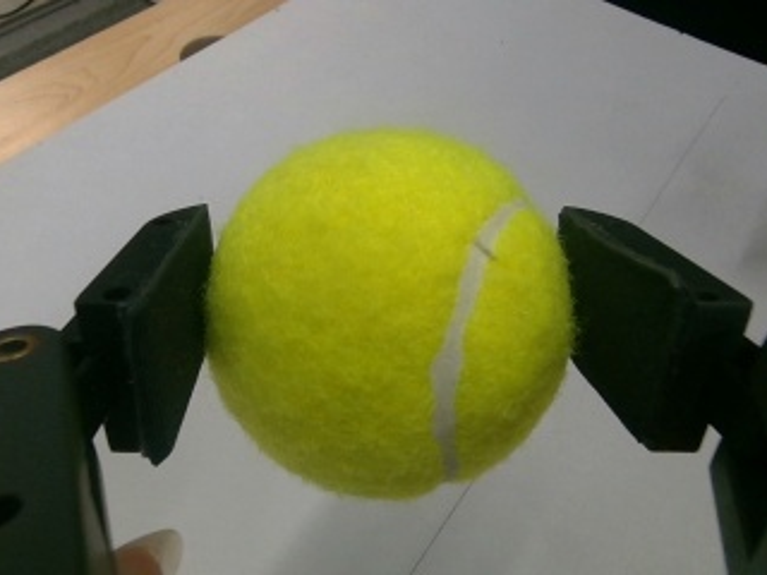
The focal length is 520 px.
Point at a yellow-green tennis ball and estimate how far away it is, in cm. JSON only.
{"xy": [389, 305], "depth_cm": 8.1}
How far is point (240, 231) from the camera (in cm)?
9.5
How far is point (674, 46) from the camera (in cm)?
39.5
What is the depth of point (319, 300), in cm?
8.3
